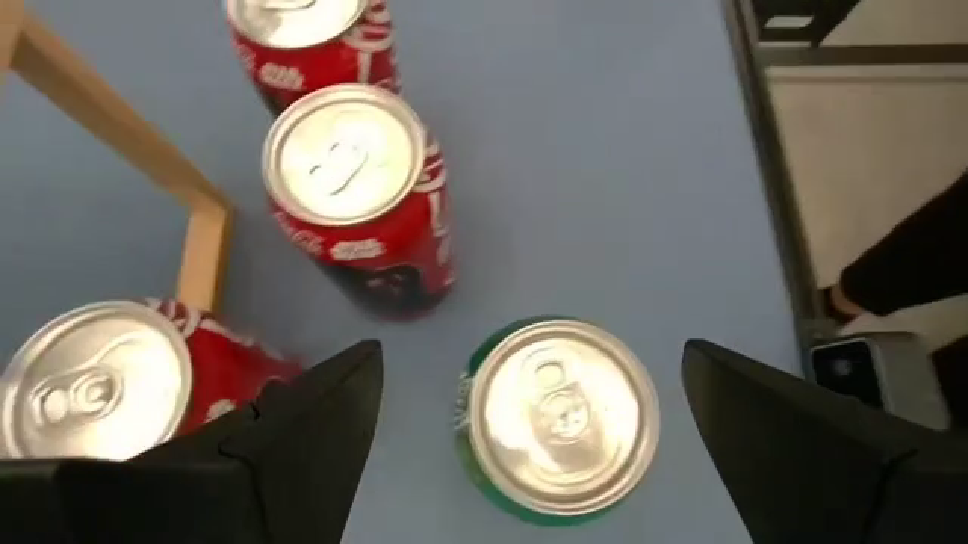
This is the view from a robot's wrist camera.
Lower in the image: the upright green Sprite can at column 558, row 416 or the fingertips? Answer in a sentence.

The upright green Sprite can at column 558, row 416 is lower in the image.

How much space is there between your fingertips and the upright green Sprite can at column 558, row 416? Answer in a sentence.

Measured at the fingertips, my distance to the upright green Sprite can at column 558, row 416 is 3.6 cm.

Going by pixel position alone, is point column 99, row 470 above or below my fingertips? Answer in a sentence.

In the photo, point column 99, row 470 is below the fingertips.

